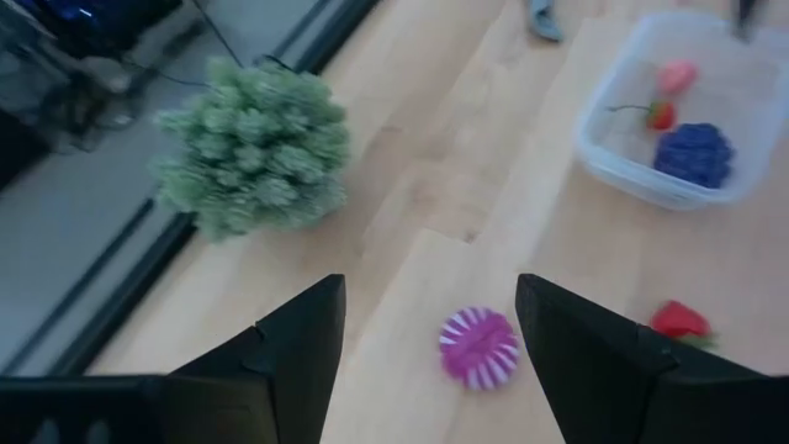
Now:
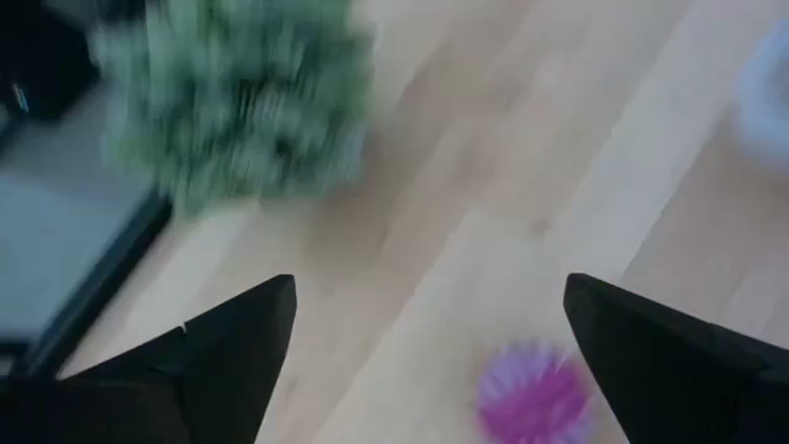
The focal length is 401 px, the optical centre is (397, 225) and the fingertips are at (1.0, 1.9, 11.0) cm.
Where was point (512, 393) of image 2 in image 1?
[461, 337]
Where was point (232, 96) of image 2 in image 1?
[261, 149]
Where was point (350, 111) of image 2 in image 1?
[338, 159]
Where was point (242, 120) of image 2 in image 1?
[265, 165]
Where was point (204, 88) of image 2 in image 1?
[243, 143]
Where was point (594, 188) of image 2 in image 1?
[505, 206]
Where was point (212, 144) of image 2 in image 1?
[243, 182]
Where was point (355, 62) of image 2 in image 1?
[338, 128]
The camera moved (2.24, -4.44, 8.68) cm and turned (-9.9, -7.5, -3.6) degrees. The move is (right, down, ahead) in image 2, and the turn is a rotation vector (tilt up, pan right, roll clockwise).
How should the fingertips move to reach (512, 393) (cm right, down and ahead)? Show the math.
Same point in image 1: (461, 337)
Lens distortion: small
With the camera's turn undone = (461, 337) rotated by (9.9, 7.5, 3.6) degrees = (508, 272)
Shift in y = 272 - 393 = -121 px
Pixels from centre = 272 - 225 = 47 px
Depth = (focal length * move down - pixels from centre * move ahead) / shift = (401 * (-4.44) - 47 * 8.68) / (-121) = (-1780.44 - 407.96) / (-121) = -2188.4 / (-121) = 18.1 cm
Right of the camera = (x - centre x) * depth / focal length = (512 - 397) * 18.1 / 401 = 5.2 cm
Down from the camera = (y - centre y) * depth / focal length = (393 - 225) * 18.1 / 401 = 7.6 cm
Offset = (right, down, depth) - fingertips = (5.2, 7.6, 18.1) - (1.0, 1.9, 11.0) = (4.2, 5.7, 7.1) cm
Would closing now pinch that exact spot? no
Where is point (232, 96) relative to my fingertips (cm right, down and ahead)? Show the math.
Same point in image 1: (261, 149)
Lens distortion: small
With the camera's turn undone = (261, 149) rotated by (9.9, 7.5, 3.6) degrees = (319, 71)
Shift in x = 319 - 232 = 87 px
Pixels from centre = 319 - 397 = -78 px
Depth = (focal length * move right - pixels from centre * move ahead) / shift = (401 * 2.24 - (-78) * 8.68) / 87 = (898.24 - (-677.04)) / 87 = 1575.28 / 87 = 18.1 cm
Right of the camera = (x - centre x) * depth / focal length = (232 - 397) * 18.1 / 401 = -7.4 cm
Down from the camera = (y - centre y) * depth / focal length = (96 - 225) * 18.1 / 401 = -5.8 cm
Offset = (right, down, depth) - fingertips = (-7.4, -5.8, 18.1) - (1.0, 1.9, 11.0) = (-8.4, -7.7, 7.1) cm
Would closing now pinch that exact spot? no
